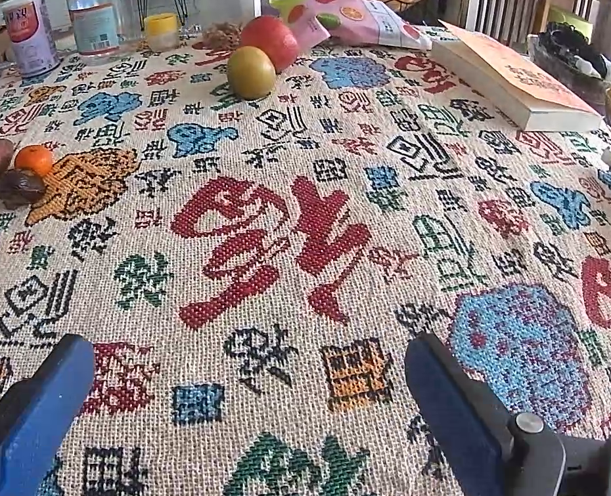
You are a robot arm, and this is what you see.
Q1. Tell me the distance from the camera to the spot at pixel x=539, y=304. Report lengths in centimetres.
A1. 21.5

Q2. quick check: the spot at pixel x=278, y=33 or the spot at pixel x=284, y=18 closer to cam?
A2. spot at pixel x=278, y=33

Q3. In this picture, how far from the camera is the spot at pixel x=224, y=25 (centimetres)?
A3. 46.1

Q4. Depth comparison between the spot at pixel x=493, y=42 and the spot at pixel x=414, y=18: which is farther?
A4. spot at pixel x=414, y=18

